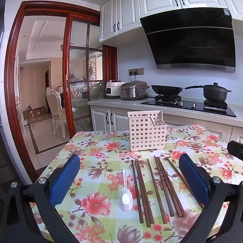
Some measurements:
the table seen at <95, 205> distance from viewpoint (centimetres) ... 23.5
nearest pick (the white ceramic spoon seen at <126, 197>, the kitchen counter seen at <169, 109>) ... white ceramic spoon
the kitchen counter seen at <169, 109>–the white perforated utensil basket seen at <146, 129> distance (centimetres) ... 44.5
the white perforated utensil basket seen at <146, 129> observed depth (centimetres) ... 44.3
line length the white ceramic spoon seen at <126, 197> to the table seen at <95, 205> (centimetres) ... 8.2
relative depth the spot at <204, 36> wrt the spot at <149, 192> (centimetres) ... 39.3
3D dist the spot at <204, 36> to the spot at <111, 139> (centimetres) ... 115.1
